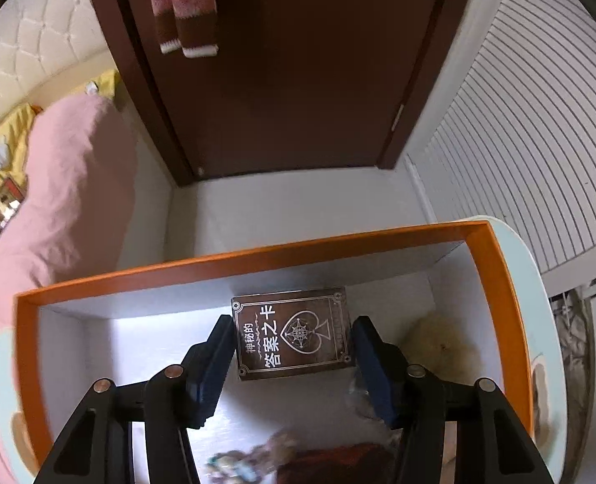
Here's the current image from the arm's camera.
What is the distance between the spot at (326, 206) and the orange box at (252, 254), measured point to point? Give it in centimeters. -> 76.7 cm
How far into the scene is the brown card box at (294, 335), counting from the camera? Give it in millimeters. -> 113 mm
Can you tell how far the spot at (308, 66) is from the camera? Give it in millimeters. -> 494 mm
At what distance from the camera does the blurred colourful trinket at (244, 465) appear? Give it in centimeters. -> 9.9 cm
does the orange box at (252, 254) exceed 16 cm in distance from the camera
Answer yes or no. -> No
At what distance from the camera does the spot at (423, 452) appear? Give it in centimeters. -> 4.1 cm
